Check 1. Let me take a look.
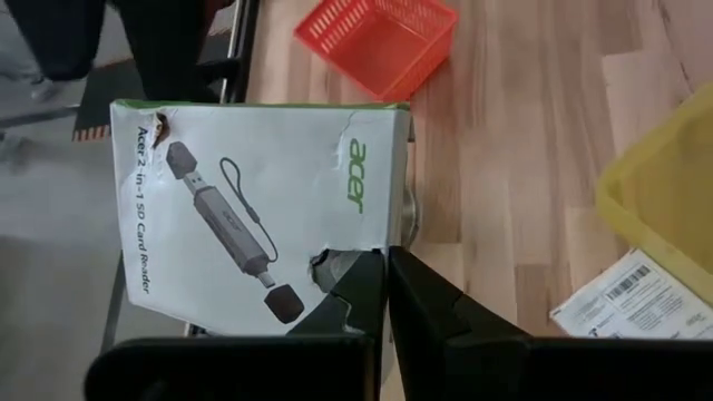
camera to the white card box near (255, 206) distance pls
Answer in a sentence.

The z-distance from the camera to the white card box near (255, 206) is 12.0 cm.

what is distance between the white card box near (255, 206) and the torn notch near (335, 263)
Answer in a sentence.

The 3D distance between the white card box near (255, 206) and the torn notch near (335, 263) comes to 3.3 cm.

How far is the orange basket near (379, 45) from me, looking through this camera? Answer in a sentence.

The range from the camera to the orange basket near (379, 45) is 42.9 cm.

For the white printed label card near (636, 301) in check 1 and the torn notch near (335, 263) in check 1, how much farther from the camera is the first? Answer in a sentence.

The front-to-back separation from the torn notch near (335, 263) in check 1 back to the white printed label card near (636, 301) in check 1 is 15.5 cm.

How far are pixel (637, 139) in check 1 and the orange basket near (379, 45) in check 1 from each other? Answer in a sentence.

The 3D distance between pixel (637, 139) in check 1 and the orange basket near (379, 45) in check 1 comes to 28.2 cm.

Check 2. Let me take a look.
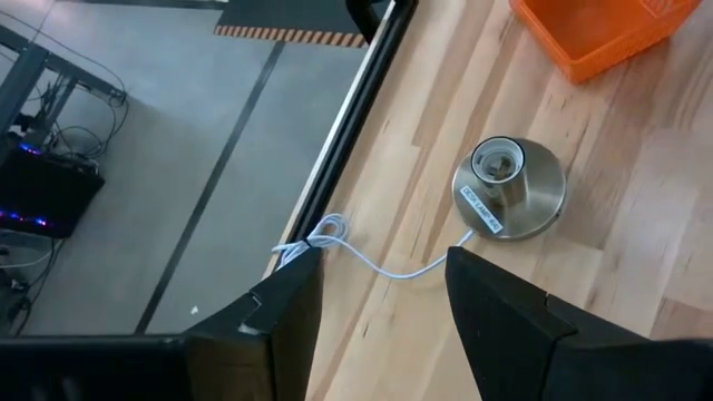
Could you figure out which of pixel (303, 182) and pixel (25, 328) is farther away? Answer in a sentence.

Of pixel (303, 182) and pixel (25, 328), the one sitting further away is pixel (25, 328).

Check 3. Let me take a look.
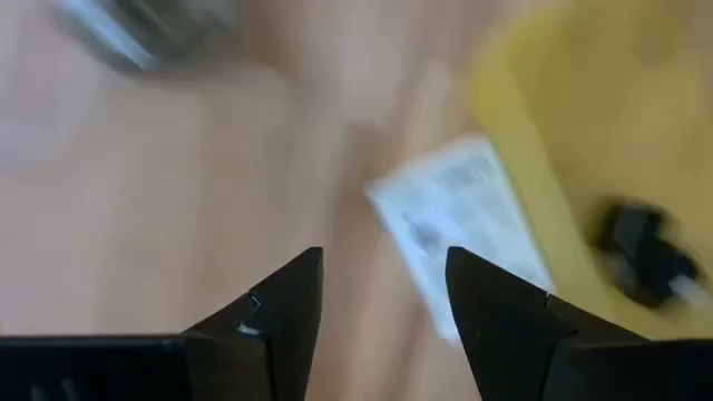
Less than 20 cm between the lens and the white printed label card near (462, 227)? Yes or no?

No

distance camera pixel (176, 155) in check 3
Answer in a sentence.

The range from the camera to pixel (176, 155) in check 3 is 23.1 cm.

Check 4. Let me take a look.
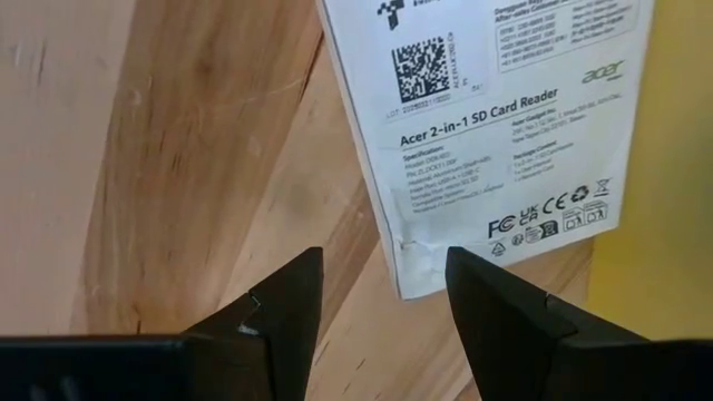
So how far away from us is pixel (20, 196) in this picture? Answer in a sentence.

The estimated depth of pixel (20, 196) from the camera is 9.9 cm.

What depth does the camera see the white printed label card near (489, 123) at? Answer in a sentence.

The distance from the camera to the white printed label card near (489, 123) is 10.1 cm.

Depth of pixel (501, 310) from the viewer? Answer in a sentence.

Relative to the camera, pixel (501, 310) sits at a depth of 7.3 cm.

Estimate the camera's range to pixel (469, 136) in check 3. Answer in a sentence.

The distance from the camera to pixel (469, 136) in check 3 is 25.0 cm.

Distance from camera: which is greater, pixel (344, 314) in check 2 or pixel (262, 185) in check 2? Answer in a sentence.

Of pixel (344, 314) in check 2 and pixel (262, 185) in check 2, the more distant from the viewpoint is pixel (262, 185) in check 2.

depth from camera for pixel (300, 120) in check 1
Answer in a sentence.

From where the picture was taken, pixel (300, 120) in check 1 is about 10.9 cm away.

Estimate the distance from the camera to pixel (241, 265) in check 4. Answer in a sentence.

The camera sees pixel (241, 265) in check 4 at a depth of 12.5 cm.

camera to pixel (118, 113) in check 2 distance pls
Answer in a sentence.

From the lens, pixel (118, 113) in check 2 is about 251.4 cm away.

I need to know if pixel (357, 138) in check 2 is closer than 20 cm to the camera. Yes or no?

No

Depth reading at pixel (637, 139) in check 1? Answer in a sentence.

By my estimate, pixel (637, 139) in check 1 is 30.9 cm from the camera.

